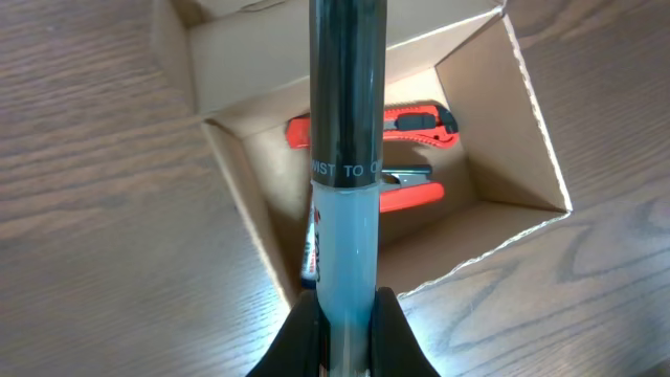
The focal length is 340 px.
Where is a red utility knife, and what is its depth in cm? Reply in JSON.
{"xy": [422, 124], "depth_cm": 29.3}
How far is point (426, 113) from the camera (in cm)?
29.4
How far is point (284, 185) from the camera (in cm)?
28.7
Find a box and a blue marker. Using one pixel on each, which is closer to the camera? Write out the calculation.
Box: pixel (228, 45), depth ≈ 22.7 cm
Blue marker: pixel (348, 21), depth ≈ 6.2 cm
Compare the depths: 6.2 < 22.7
Closer: blue marker
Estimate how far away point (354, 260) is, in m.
0.074
